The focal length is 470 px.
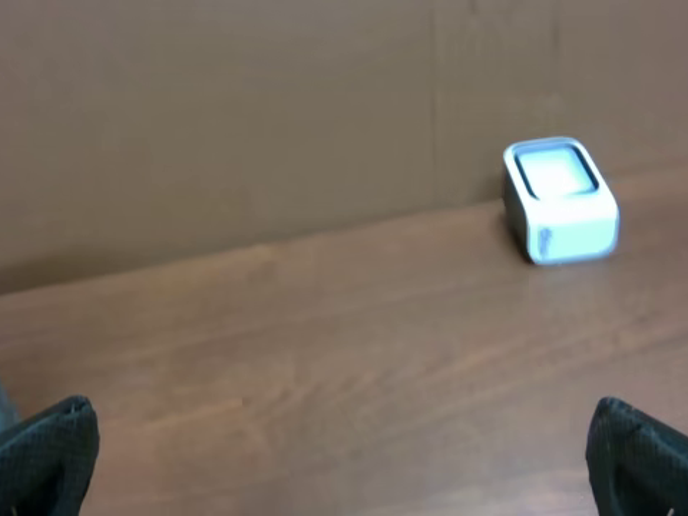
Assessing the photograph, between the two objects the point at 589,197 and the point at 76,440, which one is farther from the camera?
the point at 589,197

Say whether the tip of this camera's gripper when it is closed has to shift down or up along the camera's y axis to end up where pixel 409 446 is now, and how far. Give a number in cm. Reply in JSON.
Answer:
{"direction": "down", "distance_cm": 10.5}

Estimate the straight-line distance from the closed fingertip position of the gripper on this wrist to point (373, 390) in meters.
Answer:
0.31

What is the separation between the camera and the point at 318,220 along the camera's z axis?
614mm

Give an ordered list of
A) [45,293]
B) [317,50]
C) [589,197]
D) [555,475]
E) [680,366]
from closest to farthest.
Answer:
[555,475] < [680,366] < [589,197] < [317,50] < [45,293]

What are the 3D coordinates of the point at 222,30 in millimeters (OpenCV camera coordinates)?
(-126, -236, 480)

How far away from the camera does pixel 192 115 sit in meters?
0.52

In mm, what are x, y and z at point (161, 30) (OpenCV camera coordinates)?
(-188, -234, 473)

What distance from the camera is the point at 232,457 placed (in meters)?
0.35

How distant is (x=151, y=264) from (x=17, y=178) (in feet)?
0.59

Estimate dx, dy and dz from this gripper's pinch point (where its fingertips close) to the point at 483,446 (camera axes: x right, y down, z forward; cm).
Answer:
(10.2, 10.1, 23.8)

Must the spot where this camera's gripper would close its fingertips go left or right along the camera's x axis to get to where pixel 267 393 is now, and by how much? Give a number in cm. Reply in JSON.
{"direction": "left", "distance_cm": 6.4}

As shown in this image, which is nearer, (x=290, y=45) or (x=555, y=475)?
(x=555, y=475)

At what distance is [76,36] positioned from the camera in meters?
0.47

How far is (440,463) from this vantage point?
12.88 inches

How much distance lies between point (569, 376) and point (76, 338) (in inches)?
19.28

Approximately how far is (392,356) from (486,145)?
31.4 cm

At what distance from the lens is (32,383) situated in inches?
17.79

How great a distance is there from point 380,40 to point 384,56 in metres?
0.02

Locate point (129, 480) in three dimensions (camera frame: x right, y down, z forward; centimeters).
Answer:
(-16.3, 16.9, 34.8)

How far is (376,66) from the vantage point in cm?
51.8

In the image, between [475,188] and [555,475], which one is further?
[475,188]

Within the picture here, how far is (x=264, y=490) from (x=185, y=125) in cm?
39.5

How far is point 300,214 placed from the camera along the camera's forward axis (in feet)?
1.99

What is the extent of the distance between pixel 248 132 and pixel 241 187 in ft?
0.23

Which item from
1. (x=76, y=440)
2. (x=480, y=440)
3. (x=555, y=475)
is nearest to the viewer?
(x=76, y=440)

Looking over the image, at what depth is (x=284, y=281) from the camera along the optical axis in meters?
0.54
